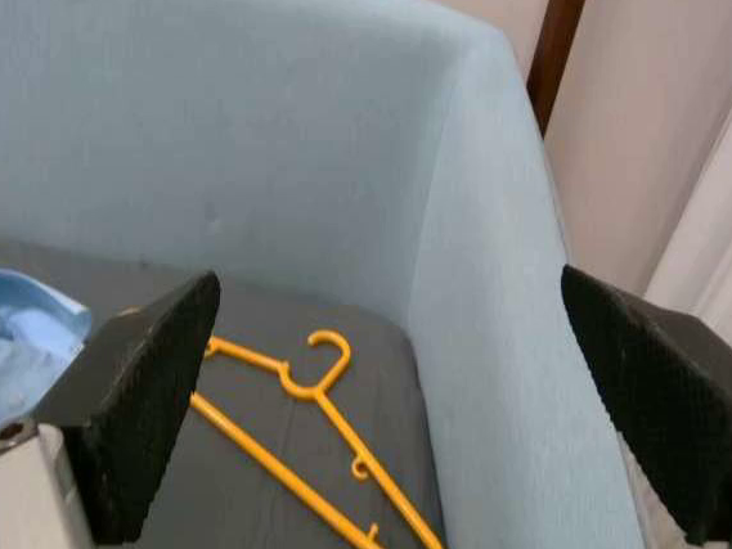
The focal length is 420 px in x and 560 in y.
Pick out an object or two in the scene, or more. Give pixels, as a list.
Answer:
- hanger (318, 394)

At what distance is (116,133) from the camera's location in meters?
0.633

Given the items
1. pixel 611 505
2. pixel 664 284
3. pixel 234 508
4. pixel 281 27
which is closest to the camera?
pixel 611 505

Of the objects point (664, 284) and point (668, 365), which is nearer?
point (668, 365)

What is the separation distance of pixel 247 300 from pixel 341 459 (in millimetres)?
251

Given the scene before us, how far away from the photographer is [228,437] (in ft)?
1.443

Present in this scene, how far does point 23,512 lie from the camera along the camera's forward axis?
5.5cm

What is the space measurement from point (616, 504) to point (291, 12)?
57.4cm

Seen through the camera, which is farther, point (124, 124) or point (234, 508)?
point (124, 124)

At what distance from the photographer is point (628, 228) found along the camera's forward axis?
2.864 feet

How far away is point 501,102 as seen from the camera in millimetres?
555

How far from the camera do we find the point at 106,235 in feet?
2.252

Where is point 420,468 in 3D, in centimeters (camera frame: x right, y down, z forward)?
(6.2, 16.9, 47.8)

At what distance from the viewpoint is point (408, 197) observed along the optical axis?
0.666 meters

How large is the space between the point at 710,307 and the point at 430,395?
55.2cm

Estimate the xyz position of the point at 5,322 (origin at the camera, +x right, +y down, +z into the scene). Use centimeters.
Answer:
(-34.6, 3.4, 38.3)

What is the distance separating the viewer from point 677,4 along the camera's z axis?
72.5 centimetres

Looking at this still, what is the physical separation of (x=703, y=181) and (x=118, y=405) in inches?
38.08
